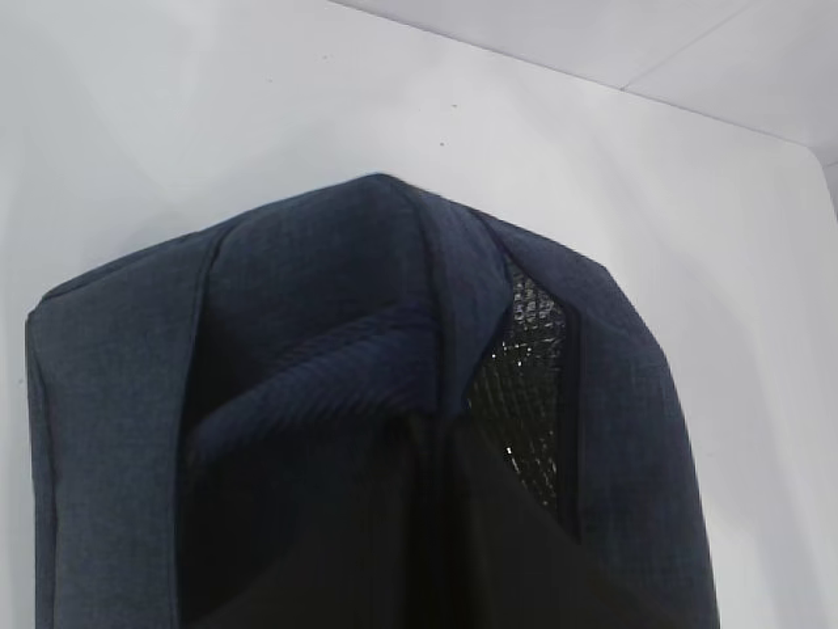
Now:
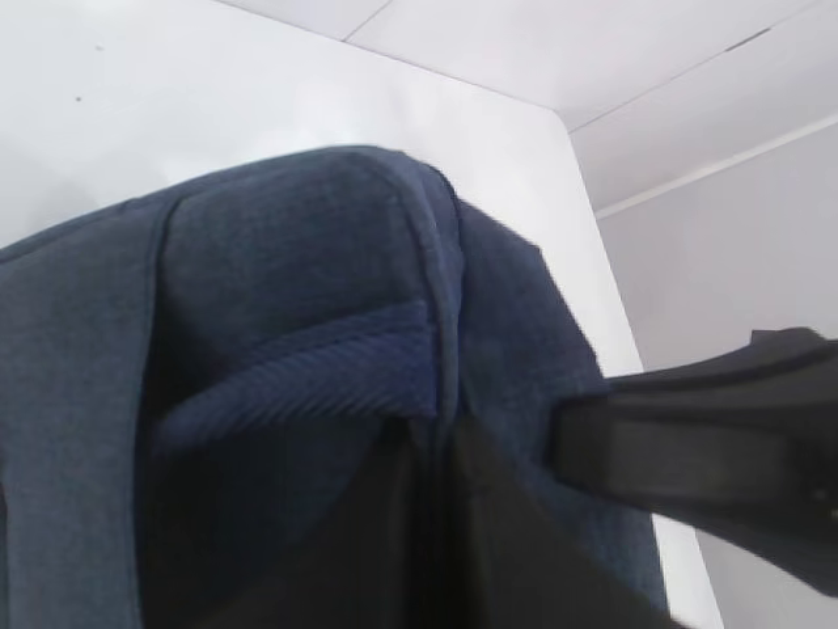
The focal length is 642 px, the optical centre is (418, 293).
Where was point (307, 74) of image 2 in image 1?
[590, 119]
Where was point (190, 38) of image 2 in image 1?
[509, 95]
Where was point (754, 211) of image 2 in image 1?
out of view
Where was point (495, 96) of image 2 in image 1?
[751, 133]
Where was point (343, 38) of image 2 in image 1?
[621, 87]
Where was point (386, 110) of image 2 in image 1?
[652, 148]
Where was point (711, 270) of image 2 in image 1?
out of view
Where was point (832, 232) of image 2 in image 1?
out of view
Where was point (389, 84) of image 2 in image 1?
[655, 125]
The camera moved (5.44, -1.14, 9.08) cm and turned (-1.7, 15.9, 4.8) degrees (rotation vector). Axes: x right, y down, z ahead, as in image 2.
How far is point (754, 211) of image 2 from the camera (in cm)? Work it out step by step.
Same point in image 1: out of view, so can't triangulate
Depth ~ 77.6 cm
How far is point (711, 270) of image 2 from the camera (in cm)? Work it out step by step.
Same point in image 1: out of view, so can't triangulate
Depth ~ 79.9 cm
